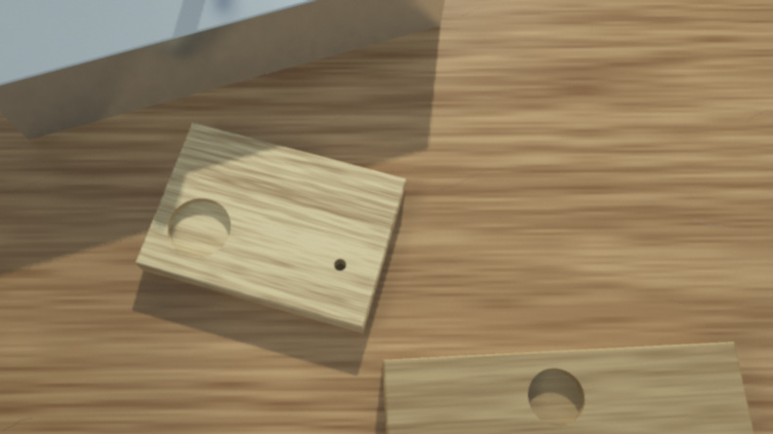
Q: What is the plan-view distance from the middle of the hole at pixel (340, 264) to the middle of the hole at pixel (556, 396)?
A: 8.1 cm
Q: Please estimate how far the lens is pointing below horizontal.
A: 70 deg
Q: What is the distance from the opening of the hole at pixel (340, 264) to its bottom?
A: 0.7 cm
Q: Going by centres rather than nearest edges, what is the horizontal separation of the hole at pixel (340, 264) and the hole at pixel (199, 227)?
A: 5.0 cm
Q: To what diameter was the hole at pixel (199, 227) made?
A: 2.2 cm
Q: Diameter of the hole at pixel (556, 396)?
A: 1.8 cm
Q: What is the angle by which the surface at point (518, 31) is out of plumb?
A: 90 deg
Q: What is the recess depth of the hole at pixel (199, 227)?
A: 0.3 cm
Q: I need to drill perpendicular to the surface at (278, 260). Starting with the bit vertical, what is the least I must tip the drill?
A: 0 deg
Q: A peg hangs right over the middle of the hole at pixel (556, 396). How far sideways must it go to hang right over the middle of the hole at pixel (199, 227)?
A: 13.0 cm
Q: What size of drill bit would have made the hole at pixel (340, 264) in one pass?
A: 0.4 cm
